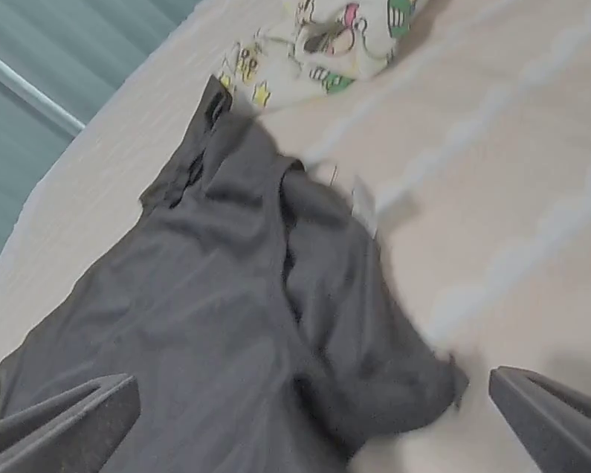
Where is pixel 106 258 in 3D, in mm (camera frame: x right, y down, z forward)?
(-215, 28, 416)

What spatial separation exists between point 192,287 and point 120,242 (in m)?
0.181

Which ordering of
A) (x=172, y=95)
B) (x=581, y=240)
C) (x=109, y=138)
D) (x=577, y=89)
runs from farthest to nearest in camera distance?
1. (x=109, y=138)
2. (x=172, y=95)
3. (x=577, y=89)
4. (x=581, y=240)

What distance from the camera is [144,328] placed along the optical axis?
289mm

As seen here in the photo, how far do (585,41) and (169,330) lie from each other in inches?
12.55

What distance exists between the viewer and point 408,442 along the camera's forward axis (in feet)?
0.459

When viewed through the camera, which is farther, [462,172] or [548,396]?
[462,172]

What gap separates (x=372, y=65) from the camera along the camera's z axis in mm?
256

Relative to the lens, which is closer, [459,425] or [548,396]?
[548,396]

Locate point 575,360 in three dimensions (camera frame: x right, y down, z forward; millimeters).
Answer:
(96, 46, 114)

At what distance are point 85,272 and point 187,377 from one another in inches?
10.54

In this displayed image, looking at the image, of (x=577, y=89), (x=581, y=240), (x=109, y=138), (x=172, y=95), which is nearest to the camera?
(x=581, y=240)

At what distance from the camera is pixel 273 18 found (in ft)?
1.602

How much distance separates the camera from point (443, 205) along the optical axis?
182 mm

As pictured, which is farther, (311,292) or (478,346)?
(311,292)

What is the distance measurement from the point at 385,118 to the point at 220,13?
70.3 centimetres

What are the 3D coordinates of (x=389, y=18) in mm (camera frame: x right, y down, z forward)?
(63, -144, 227)

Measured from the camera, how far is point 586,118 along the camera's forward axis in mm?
146

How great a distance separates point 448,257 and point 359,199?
0.196 feet

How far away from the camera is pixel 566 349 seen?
117mm

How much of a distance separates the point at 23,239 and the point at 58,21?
936 mm

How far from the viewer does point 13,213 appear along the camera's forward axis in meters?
1.814

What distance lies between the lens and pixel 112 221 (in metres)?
0.483
